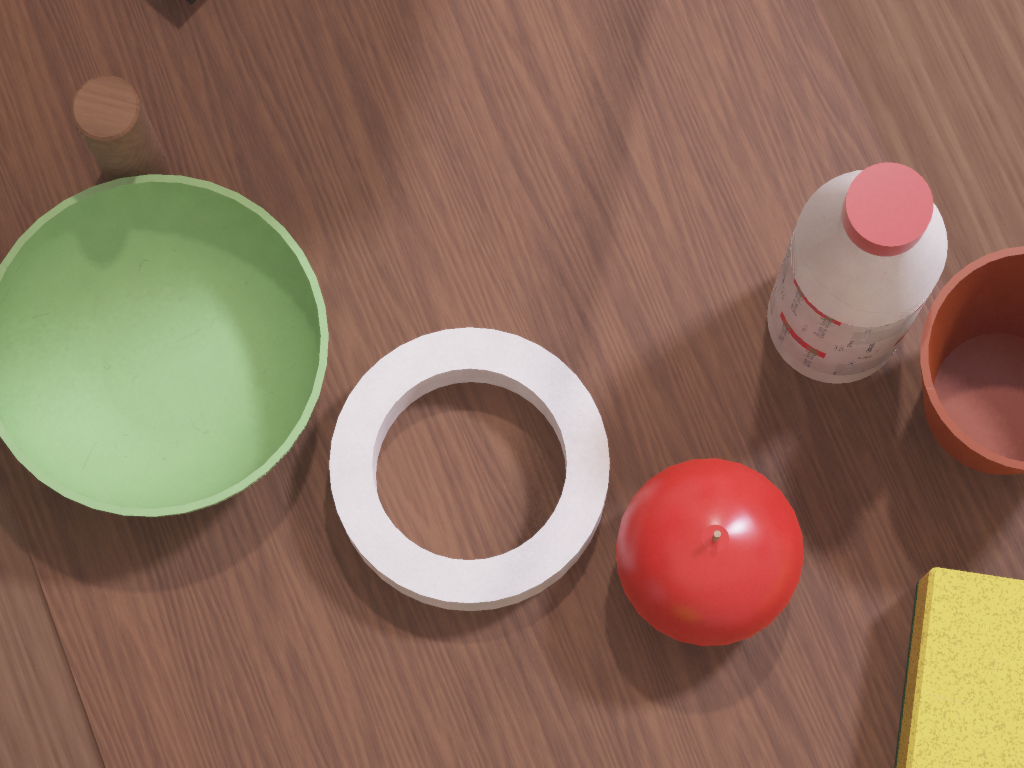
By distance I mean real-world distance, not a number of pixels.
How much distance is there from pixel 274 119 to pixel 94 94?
0.333 feet

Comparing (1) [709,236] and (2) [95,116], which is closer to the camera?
(2) [95,116]

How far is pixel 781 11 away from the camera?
1.035 m

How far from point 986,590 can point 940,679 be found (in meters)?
0.039

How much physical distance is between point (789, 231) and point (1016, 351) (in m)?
0.103

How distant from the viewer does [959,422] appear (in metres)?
0.992

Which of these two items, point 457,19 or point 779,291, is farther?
point 457,19

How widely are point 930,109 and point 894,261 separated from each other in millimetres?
177

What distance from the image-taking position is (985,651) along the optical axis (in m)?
0.940

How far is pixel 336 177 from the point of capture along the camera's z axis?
1.021m

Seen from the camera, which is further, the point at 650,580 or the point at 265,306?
the point at 265,306

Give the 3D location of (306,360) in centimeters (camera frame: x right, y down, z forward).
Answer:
(-8.1, -0.9, 98.0)

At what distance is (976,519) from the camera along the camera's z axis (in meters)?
0.987

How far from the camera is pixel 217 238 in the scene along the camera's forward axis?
99.7 centimetres

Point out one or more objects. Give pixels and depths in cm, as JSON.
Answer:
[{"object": "bowl", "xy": [157, 345], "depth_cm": 100.2}, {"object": "bottle", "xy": [856, 273], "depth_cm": 87.7}]

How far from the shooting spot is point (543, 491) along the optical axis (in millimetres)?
991

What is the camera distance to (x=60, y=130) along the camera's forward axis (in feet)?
3.367

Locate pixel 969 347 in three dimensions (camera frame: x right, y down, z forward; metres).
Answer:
(0.184, -0.015, 0.998)
